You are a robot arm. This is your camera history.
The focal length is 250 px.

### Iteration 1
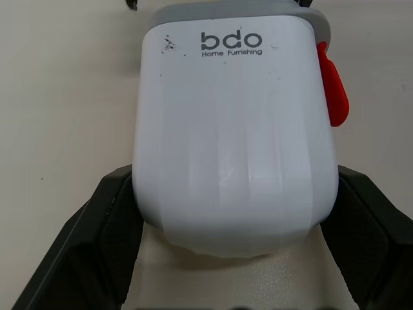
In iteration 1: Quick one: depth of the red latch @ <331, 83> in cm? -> 9.7 cm

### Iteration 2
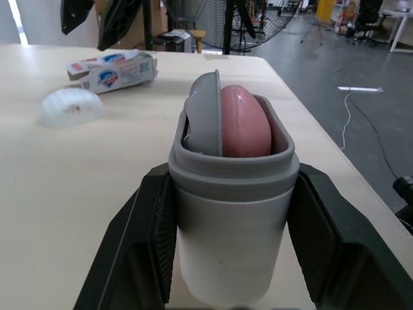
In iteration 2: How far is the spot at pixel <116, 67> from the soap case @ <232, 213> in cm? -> 34.9 cm
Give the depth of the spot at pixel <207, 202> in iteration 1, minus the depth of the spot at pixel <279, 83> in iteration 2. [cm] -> -42.2 cm
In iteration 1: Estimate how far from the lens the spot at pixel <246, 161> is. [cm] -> 6.9 cm
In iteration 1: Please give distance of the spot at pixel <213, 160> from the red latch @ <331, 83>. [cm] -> 6.0 cm
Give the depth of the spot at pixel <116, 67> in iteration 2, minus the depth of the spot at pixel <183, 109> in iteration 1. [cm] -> 28.6 cm
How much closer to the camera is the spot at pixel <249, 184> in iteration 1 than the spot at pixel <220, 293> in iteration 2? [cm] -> 2.6 cm
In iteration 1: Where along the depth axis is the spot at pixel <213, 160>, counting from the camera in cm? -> 7.0 cm
